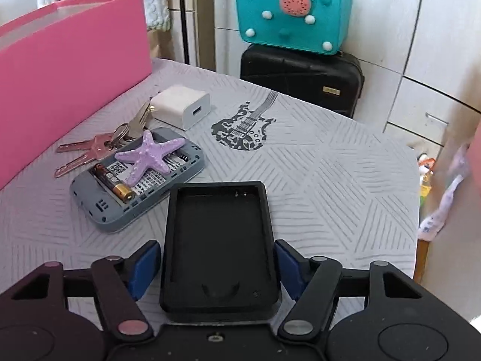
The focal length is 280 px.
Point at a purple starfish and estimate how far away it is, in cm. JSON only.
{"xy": [148, 158], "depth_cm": 20.3}
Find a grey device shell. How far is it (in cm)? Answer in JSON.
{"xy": [140, 178], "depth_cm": 19.6}
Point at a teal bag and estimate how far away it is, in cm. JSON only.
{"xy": [292, 17], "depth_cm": 64.6}
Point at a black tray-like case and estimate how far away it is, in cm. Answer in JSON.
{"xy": [219, 247], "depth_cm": 14.1}
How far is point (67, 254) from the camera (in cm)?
16.3
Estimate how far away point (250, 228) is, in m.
0.150
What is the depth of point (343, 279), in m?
0.085
